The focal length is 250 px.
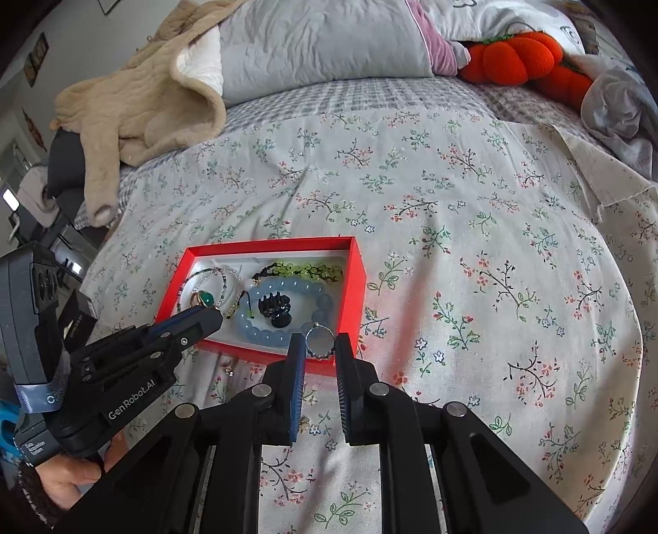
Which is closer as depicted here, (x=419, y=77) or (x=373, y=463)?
(x=373, y=463)

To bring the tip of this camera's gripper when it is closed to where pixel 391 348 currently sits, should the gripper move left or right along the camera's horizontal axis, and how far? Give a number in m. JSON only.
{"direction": "right", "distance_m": 0.054}

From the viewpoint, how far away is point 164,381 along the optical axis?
107 mm

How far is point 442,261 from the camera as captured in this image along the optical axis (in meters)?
0.211

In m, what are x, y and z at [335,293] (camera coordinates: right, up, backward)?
(0.010, -0.011, -0.178)

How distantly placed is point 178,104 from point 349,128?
2.246ft

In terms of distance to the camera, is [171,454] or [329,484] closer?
[171,454]

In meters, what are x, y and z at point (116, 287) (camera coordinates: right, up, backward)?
(-0.363, -0.017, -0.339)

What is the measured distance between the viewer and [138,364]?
0.327 ft

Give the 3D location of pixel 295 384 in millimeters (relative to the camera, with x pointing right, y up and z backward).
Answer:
(-9, -35, -79)

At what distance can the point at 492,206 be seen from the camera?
229 millimetres

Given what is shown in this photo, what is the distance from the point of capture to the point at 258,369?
0.210m

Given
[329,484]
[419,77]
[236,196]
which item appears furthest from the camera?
[419,77]

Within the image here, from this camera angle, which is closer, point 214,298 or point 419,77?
point 214,298

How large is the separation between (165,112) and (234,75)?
321 millimetres

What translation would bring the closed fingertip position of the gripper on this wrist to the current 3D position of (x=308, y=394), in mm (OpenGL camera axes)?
(-12, -57, -57)

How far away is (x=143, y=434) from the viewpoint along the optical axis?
0.632 feet

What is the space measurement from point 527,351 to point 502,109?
20.43 inches

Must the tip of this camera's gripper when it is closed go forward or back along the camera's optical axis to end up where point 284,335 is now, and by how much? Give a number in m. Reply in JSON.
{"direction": "forward", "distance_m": 0.045}

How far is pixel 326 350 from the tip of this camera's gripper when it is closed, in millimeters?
10

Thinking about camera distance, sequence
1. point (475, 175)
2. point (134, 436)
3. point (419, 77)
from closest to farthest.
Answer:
point (134, 436) < point (475, 175) < point (419, 77)

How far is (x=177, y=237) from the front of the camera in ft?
1.170

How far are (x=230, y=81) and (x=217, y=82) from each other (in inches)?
2.88

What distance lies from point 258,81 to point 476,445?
0.810 meters

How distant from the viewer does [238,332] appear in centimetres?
19.4

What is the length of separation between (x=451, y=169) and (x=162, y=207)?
0.561 meters

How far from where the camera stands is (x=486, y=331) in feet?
0.560
